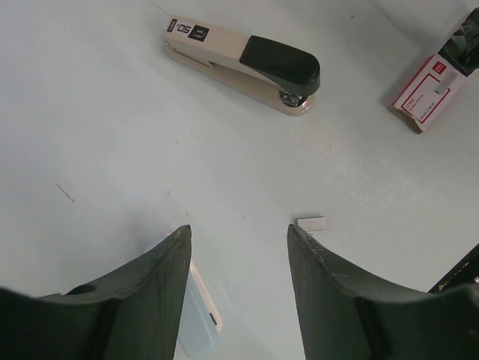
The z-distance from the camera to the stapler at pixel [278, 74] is 24.2 cm.
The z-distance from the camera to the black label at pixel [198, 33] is 26.9 cm.
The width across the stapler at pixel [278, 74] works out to 5.1 cm.
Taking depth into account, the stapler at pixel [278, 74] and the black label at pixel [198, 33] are 9.0 cm apart.
